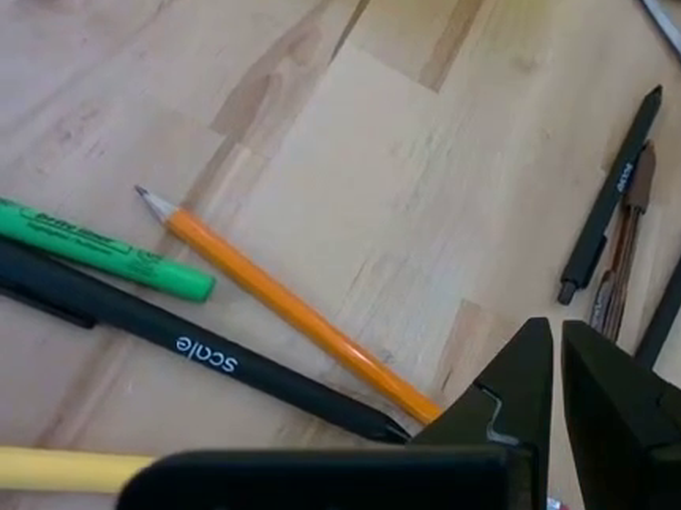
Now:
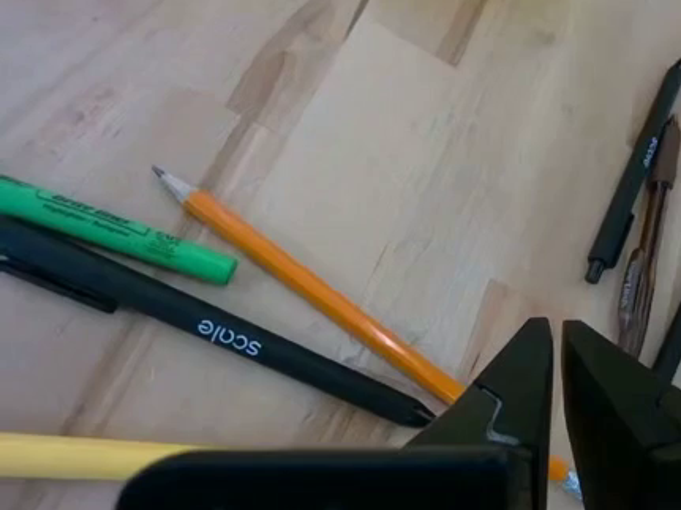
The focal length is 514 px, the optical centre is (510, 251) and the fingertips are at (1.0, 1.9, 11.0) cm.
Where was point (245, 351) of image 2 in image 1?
[221, 367]
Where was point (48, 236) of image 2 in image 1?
[30, 253]
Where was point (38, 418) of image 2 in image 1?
[15, 430]
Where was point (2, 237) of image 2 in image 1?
out of view
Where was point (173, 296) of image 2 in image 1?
[152, 313]
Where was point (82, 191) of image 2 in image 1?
[65, 209]
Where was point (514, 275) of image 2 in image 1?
[487, 295]
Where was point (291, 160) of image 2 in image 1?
[272, 181]
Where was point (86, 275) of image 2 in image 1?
[67, 292]
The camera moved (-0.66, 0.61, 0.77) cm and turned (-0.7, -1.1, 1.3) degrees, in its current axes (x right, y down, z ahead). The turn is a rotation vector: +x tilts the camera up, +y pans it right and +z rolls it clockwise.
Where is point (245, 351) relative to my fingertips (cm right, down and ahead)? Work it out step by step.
Same point in image 1: (221, 367)
Lens distortion: small
With the camera's turn undone = (221, 367) rotated by (0.7, 1.1, -1.3) degrees = (237, 366)
Disparity in y = 366 - 351 = 15 px
Pixels from centre = 366 - 251 = 115 px
Depth = (focal length * move down - pixels from centre * move ahead) / disparity = (514 * 0.61 - 115 * 0.77) / 15 = (313.54 - 88.55) / 15 = 224.99 / 15 = 15.0 cm
Right of the camera = (x - centre x) * depth / focal length = (245 - 510) * 15.0 / 514 = -7.7 cm
Down from the camera = (y - centre y) * depth / focal length = (351 - 251) * 15.0 / 514 = 2.9 cm
From the fingertips = (right, down, depth) - fingertips = (-7.7, 2.9, 15.0) - (1.0, 1.9, 11.0) = (-8.7, 1.0, 4.0) cm
Between the fingers? no
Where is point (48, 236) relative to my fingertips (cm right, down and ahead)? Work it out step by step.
Same point in image 1: (30, 253)
Lens distortion: small
With the camera's turn undone = (30, 253) rotated by (0.7, 1.1, -1.3) degrees = (48, 257)
Disparity in y = 257 - 236 = 21 px
Pixels from centre = 257 - 251 = 6 px
Depth = (focal length * move down - pixels from centre * move ahead) / disparity = (514 * 0.61 - 6 * 0.77) / 21 = (313.54 - 4.62) / 21 = 308.92 / 21 = 14.7 cm
Right of the camera: about -13.4 cm
Down from the camera: about -0.5 cm
From the fingertips = (right, down, depth) - fingertips = (-13.4, -0.5, 14.7) - (1.0, 1.9, 11.0) = (-14.4, -2.4, 3.7) cm
Between the fingers? no
